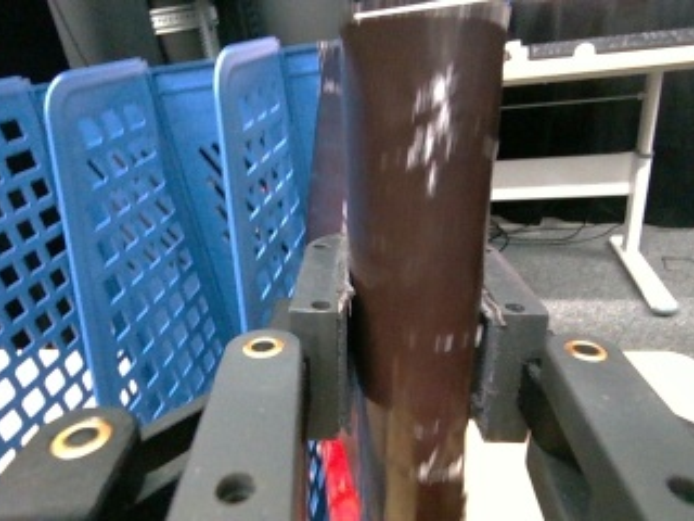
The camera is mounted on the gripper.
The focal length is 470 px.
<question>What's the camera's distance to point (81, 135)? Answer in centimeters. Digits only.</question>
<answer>22.6</answer>
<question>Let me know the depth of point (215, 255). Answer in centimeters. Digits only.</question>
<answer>32.5</answer>
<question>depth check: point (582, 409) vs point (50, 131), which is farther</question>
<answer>point (50, 131)</answer>
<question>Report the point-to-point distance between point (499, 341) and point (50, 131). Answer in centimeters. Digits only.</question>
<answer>21.7</answer>
